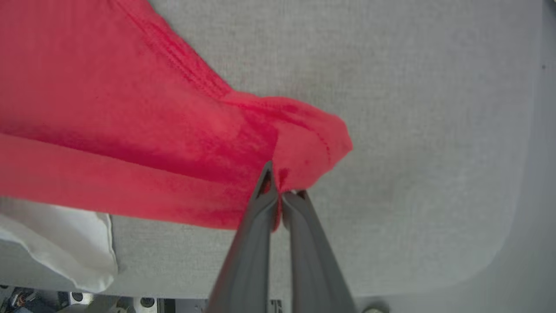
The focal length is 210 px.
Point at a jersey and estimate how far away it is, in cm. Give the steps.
Pixel: (130, 108)
Edges: (155, 219), (181, 38)
Size in the image = √((181 - 155)² + (219 - 38)²) = 183 px
Physical size ≈ 13.6 cm
Depth = focal length · physical size / size in the image = 210 · 13.6 / 183 = 15.6 cm
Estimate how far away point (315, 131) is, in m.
0.151
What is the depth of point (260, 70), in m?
0.151
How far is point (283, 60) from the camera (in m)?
0.151
